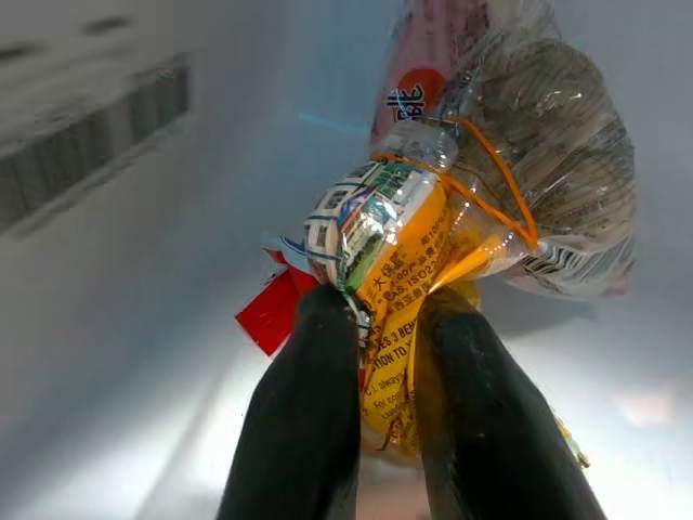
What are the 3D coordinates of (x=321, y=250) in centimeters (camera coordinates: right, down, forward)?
(-0.4, -0.1, 8.5)

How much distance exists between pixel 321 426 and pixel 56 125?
102 mm

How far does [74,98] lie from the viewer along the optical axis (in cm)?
11.0

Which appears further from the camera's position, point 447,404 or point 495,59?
point 495,59

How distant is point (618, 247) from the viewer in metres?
0.105

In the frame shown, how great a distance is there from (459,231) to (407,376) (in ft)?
0.103

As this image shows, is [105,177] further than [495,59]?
Yes

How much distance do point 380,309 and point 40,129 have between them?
9.3cm

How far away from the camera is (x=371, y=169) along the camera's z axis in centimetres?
9.0

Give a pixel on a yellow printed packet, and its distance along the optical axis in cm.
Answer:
[406,271], 8.4 cm

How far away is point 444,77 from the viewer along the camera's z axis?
10.7cm

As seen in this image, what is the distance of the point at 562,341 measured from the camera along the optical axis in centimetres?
14.0

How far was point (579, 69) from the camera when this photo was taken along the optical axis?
0.098 meters

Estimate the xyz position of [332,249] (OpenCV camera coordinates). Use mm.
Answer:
(-2, -1, 83)

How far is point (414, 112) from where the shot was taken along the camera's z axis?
0.109 meters

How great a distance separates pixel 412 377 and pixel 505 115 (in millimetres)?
60

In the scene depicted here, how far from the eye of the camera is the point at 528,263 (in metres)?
0.101
